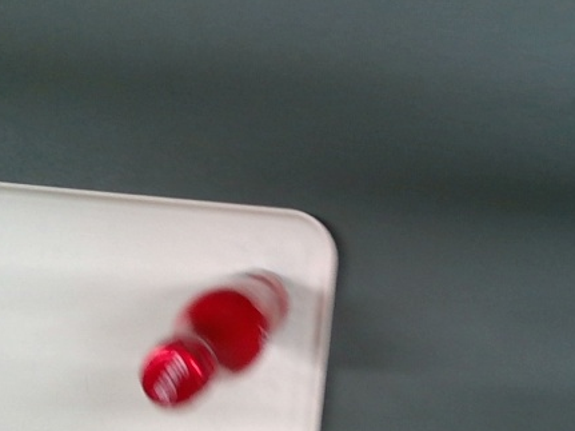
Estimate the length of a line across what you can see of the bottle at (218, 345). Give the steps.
True size ≈ 4.8 cm
Endpoints: (192, 299), (234, 373)
Size in pixels = √((234 - 192)² + (373 - 299)²) = 85 px
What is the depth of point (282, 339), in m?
0.39
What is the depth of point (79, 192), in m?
0.39
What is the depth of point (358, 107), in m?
0.37
